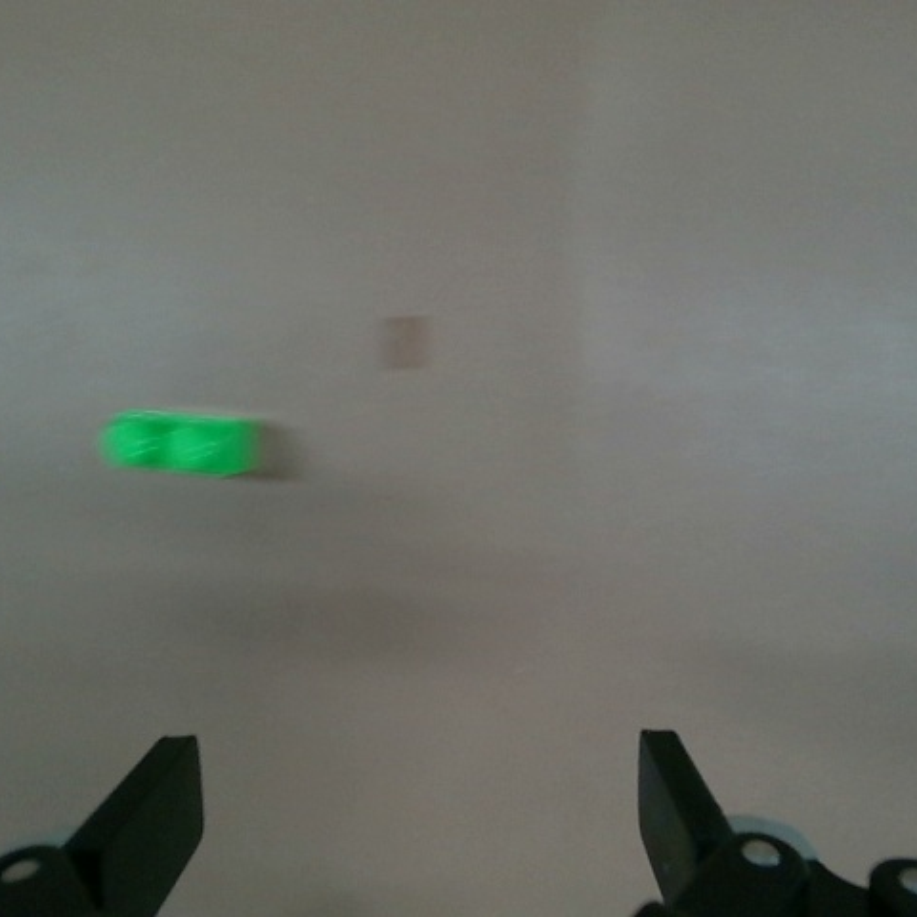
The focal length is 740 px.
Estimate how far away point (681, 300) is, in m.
0.414
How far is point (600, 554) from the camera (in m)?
0.426
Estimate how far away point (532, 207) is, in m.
0.416
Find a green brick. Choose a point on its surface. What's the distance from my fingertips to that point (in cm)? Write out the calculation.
Where the fingertips would meet: pixel (423, 746), depth ≈ 16.4 cm
Green brick: pixel (182, 444), depth ≈ 39.2 cm
Ahead = object depth - fingertip depth = 39.2 - 16.4 = 22.8 cm
Right of the fingertips ≈ -14.3 cm
Down from the fingertips ≈ -7.4 cm
Total distance = √(ahead² + right² + down²) = √(22.8² + (-14.3)² + (-7.4)²) = 27.9 cm
